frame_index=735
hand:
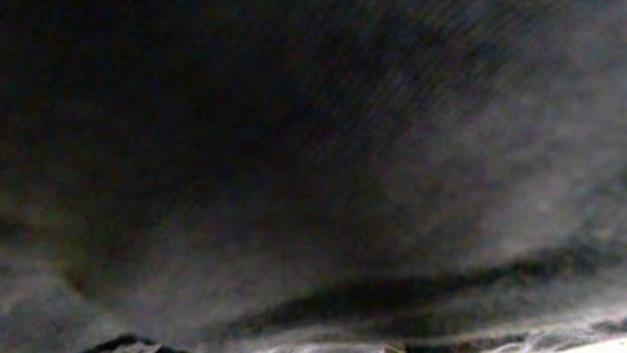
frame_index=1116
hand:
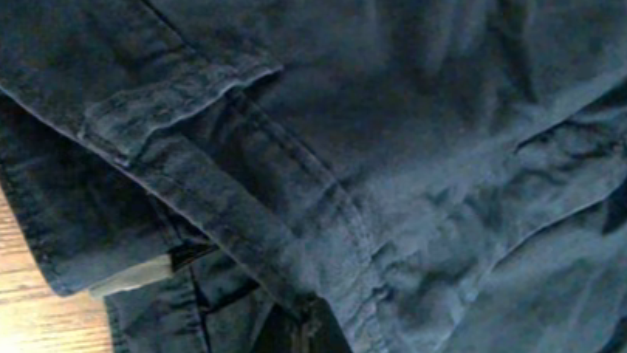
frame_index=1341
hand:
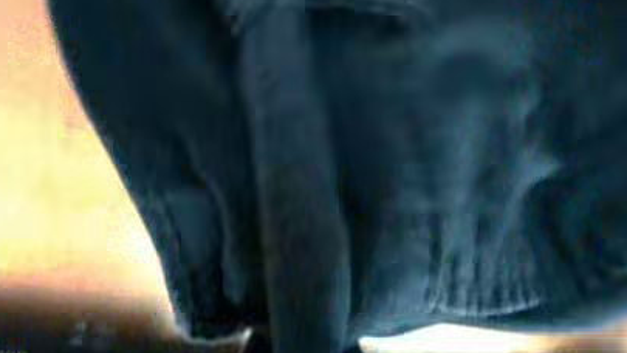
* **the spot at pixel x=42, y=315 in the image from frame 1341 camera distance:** 206 millimeters.
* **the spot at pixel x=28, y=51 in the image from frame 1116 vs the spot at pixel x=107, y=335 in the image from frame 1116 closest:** The spot at pixel x=28, y=51 in the image from frame 1116.
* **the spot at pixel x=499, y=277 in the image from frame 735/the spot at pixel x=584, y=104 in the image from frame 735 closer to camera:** The spot at pixel x=584, y=104 in the image from frame 735.
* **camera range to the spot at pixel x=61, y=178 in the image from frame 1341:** 196 millimeters.
